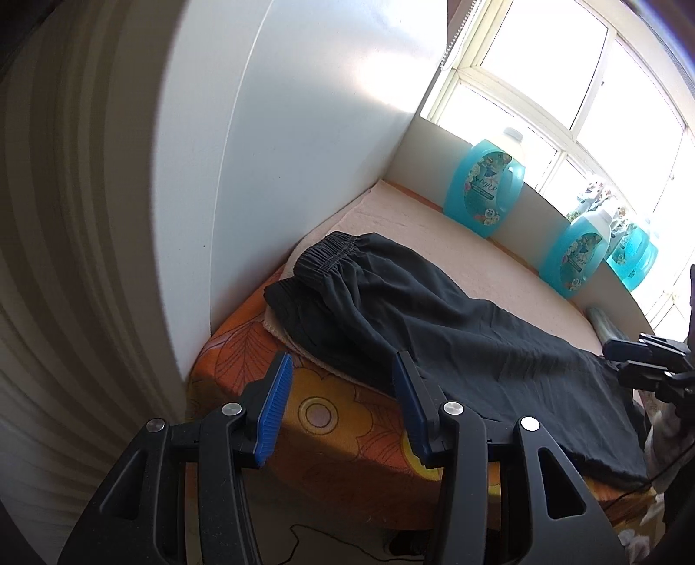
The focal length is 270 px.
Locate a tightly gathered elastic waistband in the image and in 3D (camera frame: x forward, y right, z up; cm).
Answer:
[330,254], at (20.8, -1.0, 2.7)

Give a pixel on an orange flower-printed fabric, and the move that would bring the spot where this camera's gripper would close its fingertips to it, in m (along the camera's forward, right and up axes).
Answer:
[348, 417], offset (0.018, 0.003, -0.043)

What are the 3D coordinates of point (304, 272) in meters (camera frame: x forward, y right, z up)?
(0.187, -0.027, 0.011)

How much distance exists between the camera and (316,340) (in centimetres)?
17.3

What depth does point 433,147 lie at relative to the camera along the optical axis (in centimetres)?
56.2

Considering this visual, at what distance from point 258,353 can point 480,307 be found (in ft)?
0.715

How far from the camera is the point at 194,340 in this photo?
137 millimetres

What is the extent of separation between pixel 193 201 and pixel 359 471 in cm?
16.6

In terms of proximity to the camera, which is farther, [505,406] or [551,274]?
[551,274]

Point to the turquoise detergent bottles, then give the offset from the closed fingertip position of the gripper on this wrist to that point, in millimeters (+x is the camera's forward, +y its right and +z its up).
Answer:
[482, 187], offset (379, 313, 262)

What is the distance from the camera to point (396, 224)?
1.300ft

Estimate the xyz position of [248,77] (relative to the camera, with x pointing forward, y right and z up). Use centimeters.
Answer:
(7.8, -3.8, 8.5)

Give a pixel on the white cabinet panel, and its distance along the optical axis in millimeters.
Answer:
(304, 131), 151 millimeters

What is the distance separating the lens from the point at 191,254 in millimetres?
105

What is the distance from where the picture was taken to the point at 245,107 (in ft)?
0.293

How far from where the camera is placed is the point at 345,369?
0.168 metres

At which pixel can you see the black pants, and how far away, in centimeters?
(435, 313), 20.7 centimeters

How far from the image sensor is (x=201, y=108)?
0.066 meters

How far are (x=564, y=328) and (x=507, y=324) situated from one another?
0.283 meters

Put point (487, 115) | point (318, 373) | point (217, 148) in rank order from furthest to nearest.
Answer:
point (487, 115) → point (318, 373) → point (217, 148)

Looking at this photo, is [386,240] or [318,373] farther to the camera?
[386,240]

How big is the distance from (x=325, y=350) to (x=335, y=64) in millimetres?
188
